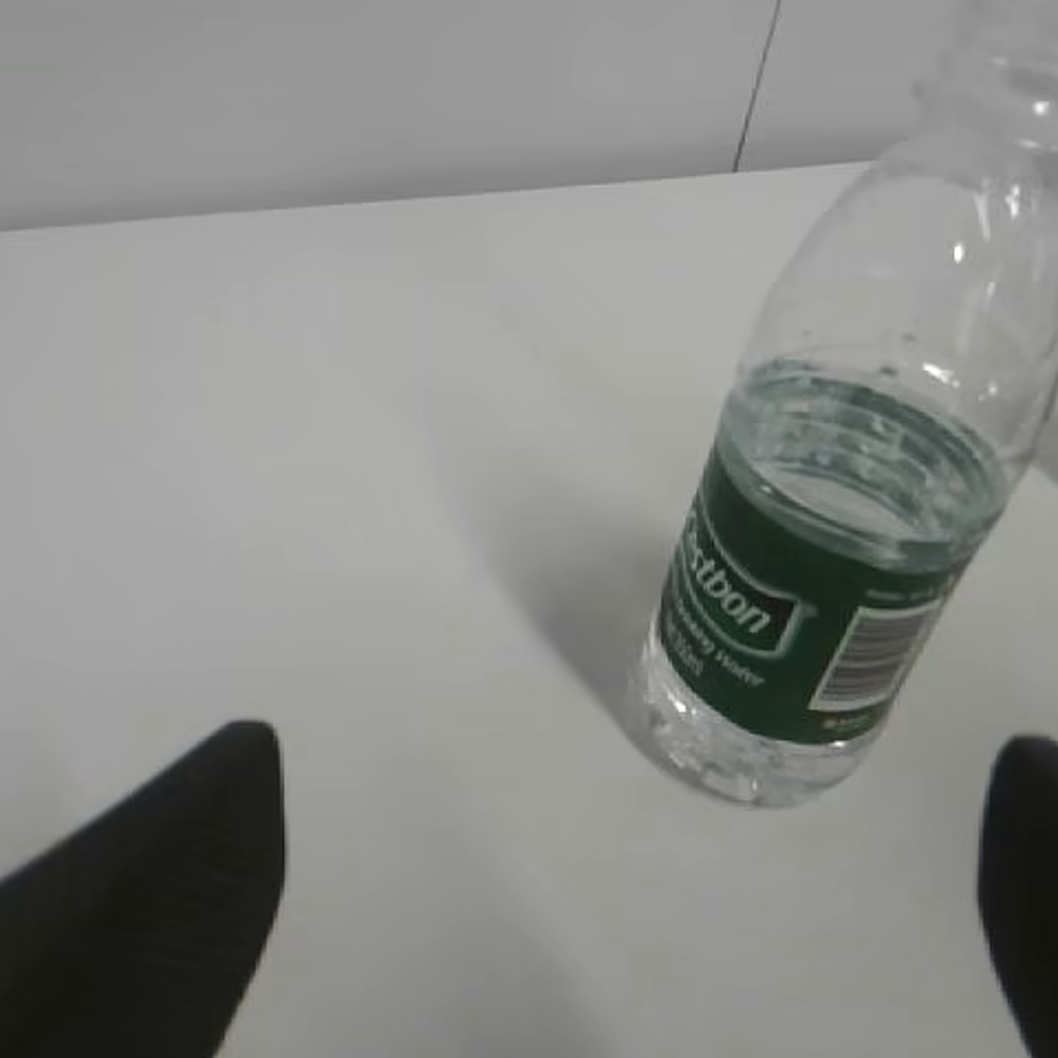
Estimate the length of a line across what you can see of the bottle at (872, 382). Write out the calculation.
Actual size ≈ 5.9 cm
Endpoints: (750, 337), (1037, 443)
Size in pixels = √((1037 − 750)² + (443 − 337)²) = 306 px
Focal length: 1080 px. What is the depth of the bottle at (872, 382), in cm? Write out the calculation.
Depth = focal length × actual size ÷ size in pixels = 1080 × 5.9 ÷ 306 = 20.8 cm
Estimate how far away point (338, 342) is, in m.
0.37
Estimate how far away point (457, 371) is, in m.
0.37
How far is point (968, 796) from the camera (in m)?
0.26
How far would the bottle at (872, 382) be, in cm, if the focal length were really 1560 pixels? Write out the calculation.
Depth = focal length × actual size ÷ size in pixels = 1560 × 5.9 ÷ 306 = 30.1 cm
